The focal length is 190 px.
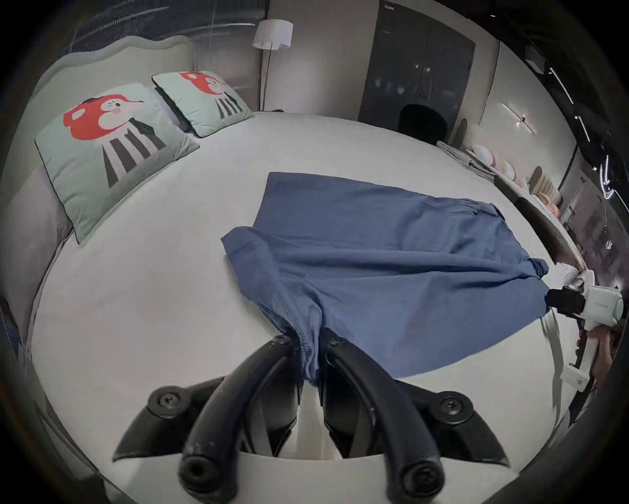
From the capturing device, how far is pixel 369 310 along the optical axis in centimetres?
16.4

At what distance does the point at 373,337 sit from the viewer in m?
0.149

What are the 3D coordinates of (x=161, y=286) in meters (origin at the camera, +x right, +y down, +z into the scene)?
(-0.167, 0.038, 0.155)

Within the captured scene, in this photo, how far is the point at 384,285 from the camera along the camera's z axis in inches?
7.13

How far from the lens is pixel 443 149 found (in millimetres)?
869

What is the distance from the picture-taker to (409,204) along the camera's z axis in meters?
0.301

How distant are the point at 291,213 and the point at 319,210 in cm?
4.1

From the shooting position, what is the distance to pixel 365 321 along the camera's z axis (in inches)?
6.19

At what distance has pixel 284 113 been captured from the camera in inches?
34.63

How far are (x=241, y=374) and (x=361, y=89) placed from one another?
2.824 meters

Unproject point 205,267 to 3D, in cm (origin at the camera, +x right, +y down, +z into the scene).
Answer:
(-12.0, 1.7, 18.1)

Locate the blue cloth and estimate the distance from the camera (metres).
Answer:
(391,266), 0.195 metres

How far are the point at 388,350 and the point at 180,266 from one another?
9.16 inches

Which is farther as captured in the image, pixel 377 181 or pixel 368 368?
pixel 377 181

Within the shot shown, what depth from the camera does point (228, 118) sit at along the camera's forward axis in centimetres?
59.3

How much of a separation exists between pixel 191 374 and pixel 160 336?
5.0 cm

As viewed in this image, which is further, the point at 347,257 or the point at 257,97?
the point at 257,97

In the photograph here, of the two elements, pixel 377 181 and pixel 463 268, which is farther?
pixel 377 181
